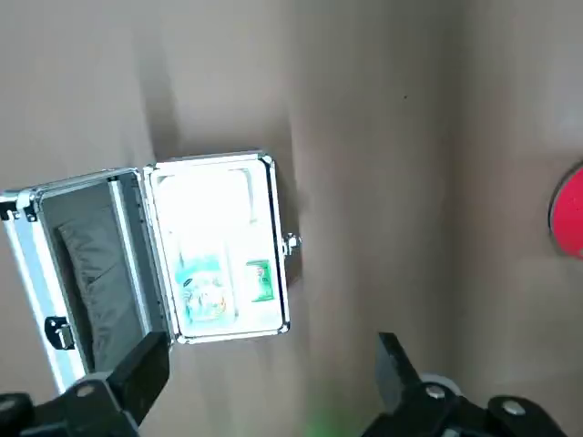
[request] Which one is deeper in the image, pixel 142,393 or pixel 346,106? Answer in a sentence.
[reply] From the camera's viewpoint, the farther of pixel 346,106 and pixel 142,393 is pixel 346,106.
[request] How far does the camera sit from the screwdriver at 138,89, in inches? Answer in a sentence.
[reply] I can't spot any screwdriver.
